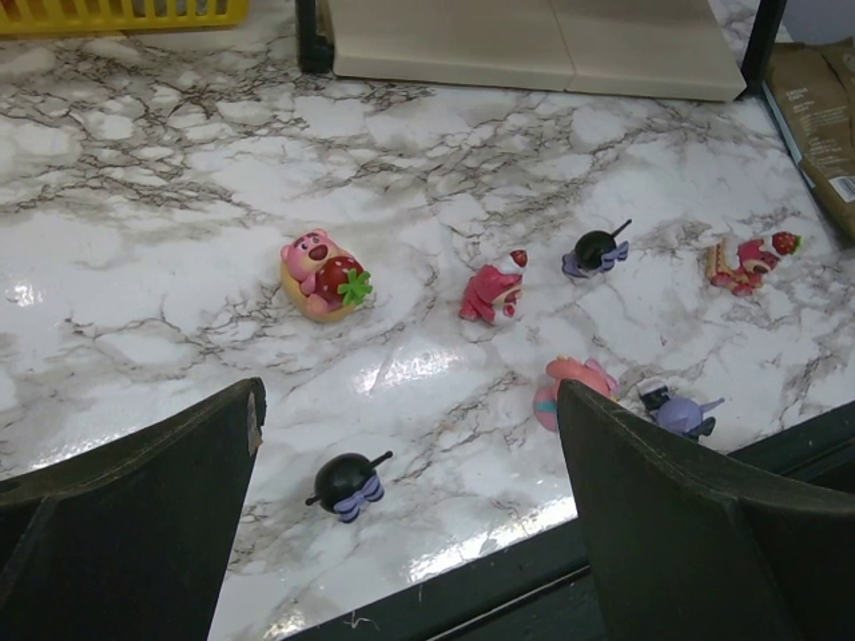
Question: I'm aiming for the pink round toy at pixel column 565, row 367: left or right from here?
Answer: right

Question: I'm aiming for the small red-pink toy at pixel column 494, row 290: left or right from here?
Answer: right

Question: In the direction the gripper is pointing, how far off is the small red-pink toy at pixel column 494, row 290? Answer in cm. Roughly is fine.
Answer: 18

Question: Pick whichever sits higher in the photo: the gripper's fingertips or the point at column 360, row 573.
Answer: the gripper's fingertips

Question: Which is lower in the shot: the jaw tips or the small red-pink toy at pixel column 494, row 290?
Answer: the jaw tips

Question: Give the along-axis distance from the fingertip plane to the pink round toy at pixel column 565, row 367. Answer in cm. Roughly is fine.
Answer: 14

